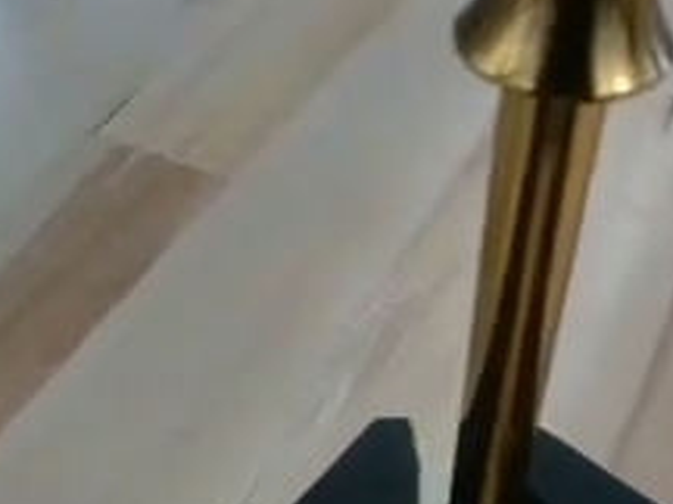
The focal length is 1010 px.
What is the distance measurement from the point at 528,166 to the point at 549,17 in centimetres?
1.1

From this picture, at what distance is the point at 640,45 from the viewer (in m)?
0.06

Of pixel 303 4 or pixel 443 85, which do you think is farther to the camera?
pixel 303 4

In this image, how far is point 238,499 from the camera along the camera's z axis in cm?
17.2

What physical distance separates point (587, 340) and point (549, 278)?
0.13 meters

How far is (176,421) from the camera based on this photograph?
185 millimetres

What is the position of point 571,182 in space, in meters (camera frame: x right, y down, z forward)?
(0.016, -0.005, 0.069)

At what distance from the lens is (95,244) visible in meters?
0.22

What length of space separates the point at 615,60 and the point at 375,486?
4.1 centimetres

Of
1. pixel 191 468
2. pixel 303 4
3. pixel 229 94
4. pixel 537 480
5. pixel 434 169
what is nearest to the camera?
pixel 537 480

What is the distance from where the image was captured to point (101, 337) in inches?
7.88

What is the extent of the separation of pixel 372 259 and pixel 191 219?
0.04m

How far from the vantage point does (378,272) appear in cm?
21.2

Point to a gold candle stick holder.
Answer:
(521,318)

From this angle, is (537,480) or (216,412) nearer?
(537,480)

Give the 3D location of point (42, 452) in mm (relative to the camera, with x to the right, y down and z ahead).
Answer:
(-52, 36, 180)

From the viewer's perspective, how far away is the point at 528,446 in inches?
3.29

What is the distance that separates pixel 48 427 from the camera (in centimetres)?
18.4
